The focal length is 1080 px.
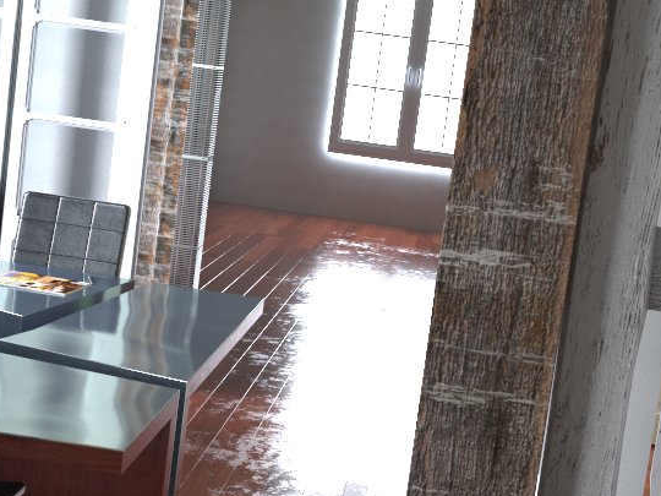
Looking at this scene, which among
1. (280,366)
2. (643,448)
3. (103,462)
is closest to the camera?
(643,448)

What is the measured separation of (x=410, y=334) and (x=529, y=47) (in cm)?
531

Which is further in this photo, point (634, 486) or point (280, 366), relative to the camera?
point (280, 366)

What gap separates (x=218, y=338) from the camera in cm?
349

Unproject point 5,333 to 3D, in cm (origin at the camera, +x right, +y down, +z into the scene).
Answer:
(-102, 27, 352)

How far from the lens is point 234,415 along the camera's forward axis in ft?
15.8

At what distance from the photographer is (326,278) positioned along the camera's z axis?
26.6 feet

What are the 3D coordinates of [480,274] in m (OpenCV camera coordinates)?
(0.21, 0.04, 1.48)

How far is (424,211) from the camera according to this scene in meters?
11.3

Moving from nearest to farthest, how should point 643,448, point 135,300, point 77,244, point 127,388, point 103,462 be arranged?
point 643,448 < point 103,462 < point 127,388 < point 135,300 < point 77,244

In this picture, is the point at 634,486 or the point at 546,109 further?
the point at 634,486

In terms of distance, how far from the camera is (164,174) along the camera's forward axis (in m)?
4.81

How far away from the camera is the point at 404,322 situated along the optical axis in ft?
22.9

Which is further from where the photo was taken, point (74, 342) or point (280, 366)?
point (280, 366)

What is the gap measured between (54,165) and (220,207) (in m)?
5.85

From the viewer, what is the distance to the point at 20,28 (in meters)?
4.80

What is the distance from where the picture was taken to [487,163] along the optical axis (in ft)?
4.77

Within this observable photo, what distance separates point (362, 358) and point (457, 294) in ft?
14.9

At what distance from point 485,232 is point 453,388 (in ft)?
0.73

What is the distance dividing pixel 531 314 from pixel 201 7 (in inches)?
139

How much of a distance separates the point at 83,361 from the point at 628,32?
2.08 m

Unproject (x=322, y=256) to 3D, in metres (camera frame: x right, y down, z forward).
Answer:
(-0.06, 0.07, 9.01)

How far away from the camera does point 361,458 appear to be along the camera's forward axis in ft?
14.7
